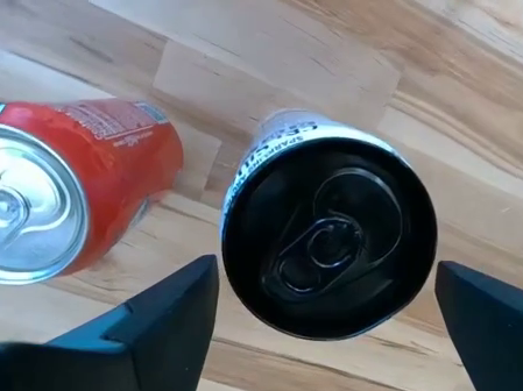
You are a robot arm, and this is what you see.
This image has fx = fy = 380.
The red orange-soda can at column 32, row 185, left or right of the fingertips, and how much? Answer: left by 10 cm
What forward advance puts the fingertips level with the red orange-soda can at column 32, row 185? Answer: 2 cm
